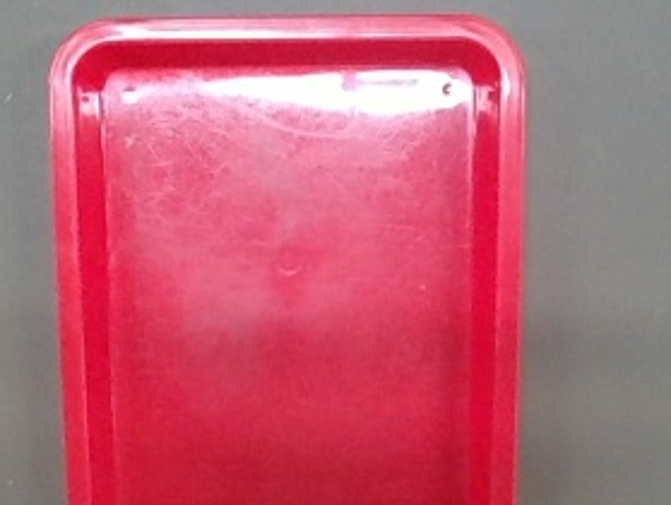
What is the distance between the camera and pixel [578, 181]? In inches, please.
Close to 21.9 inches.
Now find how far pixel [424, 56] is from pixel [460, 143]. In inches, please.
That's roughly 2.1 inches.
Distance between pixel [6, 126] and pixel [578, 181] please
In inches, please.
It comes to 13.4 inches.
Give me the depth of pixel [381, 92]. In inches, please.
It's roughly 21.6 inches from the lens.
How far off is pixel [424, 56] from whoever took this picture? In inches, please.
About 21.2 inches.
